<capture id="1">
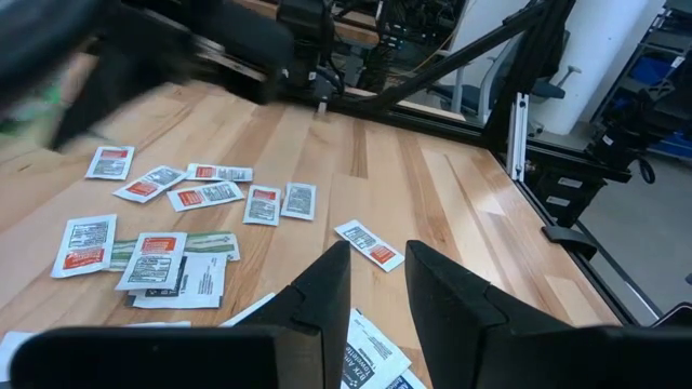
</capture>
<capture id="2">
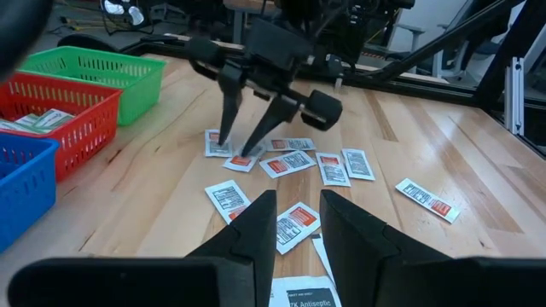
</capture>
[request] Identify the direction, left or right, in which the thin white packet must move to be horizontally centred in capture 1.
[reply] right
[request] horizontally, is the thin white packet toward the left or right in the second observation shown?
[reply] right
